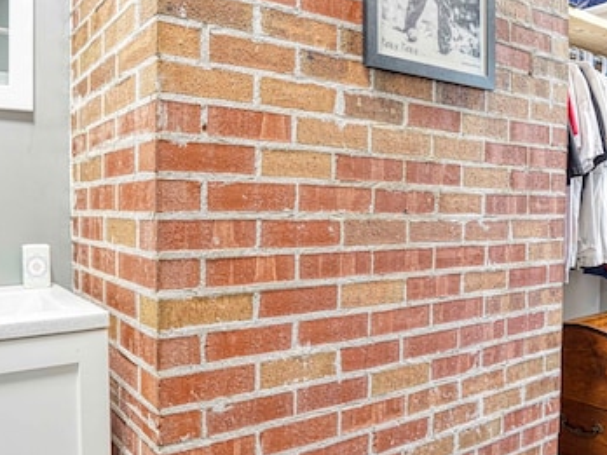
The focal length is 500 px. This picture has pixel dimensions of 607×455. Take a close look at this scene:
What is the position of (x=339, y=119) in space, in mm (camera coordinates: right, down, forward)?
(77, -251, 1178)

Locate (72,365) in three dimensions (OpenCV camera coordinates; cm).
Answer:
(-52, 31, 108)

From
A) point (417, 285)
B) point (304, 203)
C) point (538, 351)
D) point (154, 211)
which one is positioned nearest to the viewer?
point (154, 211)

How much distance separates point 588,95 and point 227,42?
171cm

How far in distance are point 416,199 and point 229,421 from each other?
72 cm

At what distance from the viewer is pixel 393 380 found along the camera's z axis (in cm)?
132

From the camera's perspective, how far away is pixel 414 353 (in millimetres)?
1366

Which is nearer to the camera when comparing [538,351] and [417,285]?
[417,285]

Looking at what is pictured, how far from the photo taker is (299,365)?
113 centimetres

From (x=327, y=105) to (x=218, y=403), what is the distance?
2.26ft

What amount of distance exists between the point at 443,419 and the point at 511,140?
847mm

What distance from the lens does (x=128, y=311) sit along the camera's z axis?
3.56 ft

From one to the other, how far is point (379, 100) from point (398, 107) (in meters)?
0.07

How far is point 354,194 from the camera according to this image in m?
1.22

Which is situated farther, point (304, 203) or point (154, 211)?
point (304, 203)

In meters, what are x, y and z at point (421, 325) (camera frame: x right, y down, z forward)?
(0.30, 0.26, 1.38)

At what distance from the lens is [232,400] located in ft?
3.39

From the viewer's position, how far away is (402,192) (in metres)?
1.32

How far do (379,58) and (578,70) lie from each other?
135cm

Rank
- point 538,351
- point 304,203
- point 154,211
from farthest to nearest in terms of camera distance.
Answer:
point 538,351
point 304,203
point 154,211

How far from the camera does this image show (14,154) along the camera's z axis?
4.75 ft

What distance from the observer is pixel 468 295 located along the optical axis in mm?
1500

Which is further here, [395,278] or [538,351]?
[538,351]
